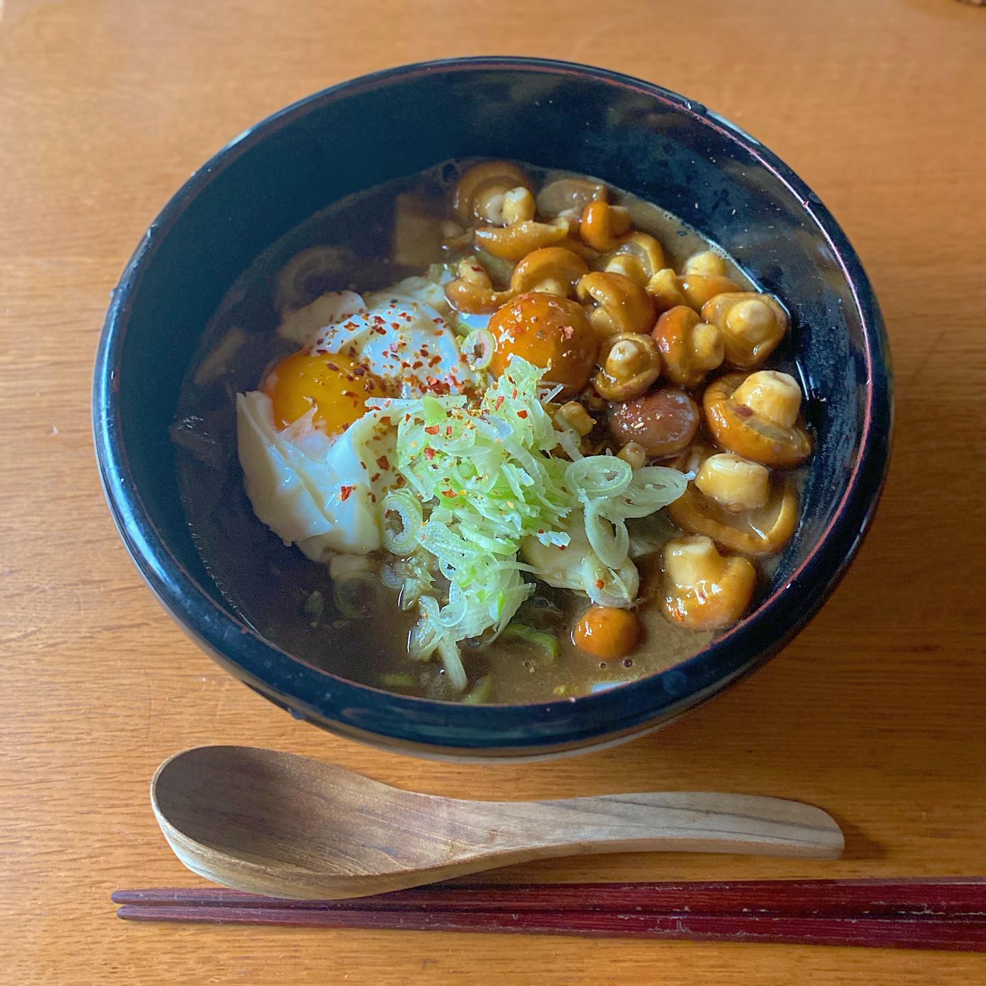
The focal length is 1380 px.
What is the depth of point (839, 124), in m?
0.40
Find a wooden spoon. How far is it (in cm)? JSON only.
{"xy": [427, 830], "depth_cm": 30.7}
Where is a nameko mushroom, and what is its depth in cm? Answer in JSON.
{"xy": [759, 417], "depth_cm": 32.6}
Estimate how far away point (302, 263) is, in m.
0.36
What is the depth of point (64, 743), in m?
0.32
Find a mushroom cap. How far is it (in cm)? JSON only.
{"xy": [741, 524], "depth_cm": 32.8}
